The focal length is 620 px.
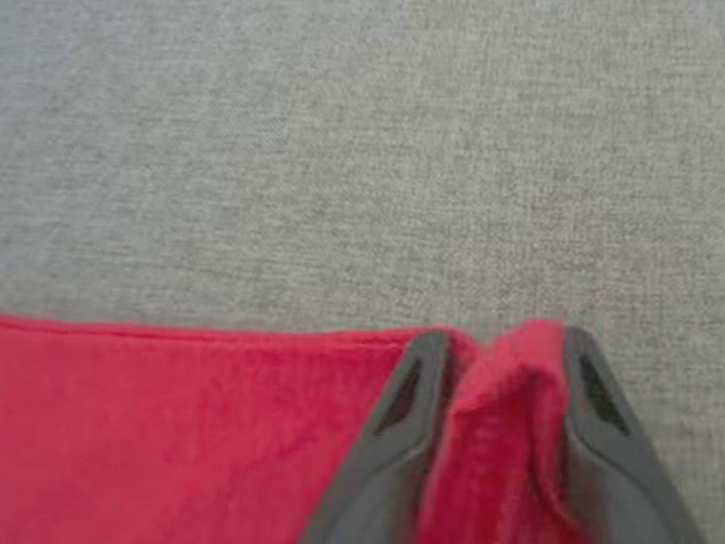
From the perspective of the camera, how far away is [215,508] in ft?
0.31

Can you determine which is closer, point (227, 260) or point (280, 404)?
point (280, 404)

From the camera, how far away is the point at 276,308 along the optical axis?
11.4 centimetres

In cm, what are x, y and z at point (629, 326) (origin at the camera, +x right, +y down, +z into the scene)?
(4.4, 0.9, 9.6)

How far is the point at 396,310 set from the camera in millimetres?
108

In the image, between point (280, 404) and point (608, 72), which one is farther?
point (608, 72)

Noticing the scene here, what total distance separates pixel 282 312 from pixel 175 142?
5.2 cm

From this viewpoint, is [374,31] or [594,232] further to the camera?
[374,31]

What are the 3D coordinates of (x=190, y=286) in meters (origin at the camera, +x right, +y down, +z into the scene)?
(-0.030, 0.003, 0.120)

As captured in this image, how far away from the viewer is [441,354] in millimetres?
90

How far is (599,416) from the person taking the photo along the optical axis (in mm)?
76

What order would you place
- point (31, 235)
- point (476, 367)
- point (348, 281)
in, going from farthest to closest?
point (31, 235) → point (348, 281) → point (476, 367)

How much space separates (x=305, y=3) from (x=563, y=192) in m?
0.09

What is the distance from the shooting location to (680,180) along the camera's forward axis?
109 mm

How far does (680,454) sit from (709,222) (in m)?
0.04

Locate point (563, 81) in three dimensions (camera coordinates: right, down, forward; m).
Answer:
(0.043, -0.042, 0.130)

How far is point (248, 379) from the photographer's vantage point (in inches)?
4.09

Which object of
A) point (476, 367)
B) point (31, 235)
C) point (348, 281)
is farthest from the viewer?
point (31, 235)

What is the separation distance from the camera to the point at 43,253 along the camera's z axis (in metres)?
0.13

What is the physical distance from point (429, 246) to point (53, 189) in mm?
80

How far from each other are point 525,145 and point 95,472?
9.2cm

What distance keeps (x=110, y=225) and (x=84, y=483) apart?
5.2cm

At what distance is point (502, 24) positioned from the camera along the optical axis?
14.5 cm
